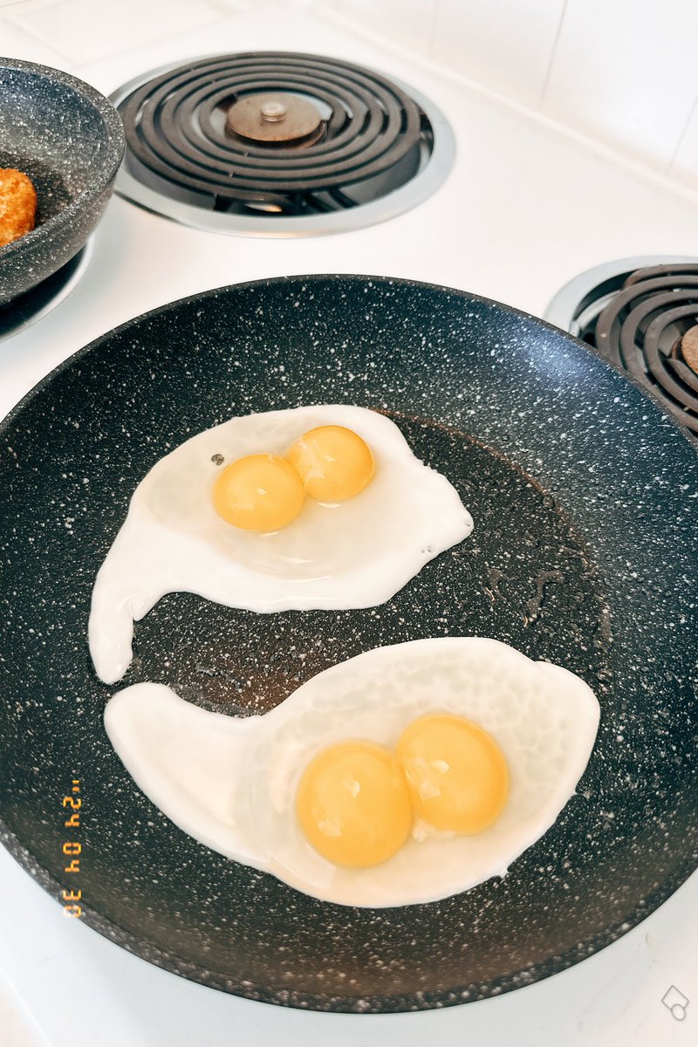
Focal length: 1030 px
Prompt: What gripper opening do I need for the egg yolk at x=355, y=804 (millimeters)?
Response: About 38mm

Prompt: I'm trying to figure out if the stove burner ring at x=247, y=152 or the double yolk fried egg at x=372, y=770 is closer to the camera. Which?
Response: The double yolk fried egg

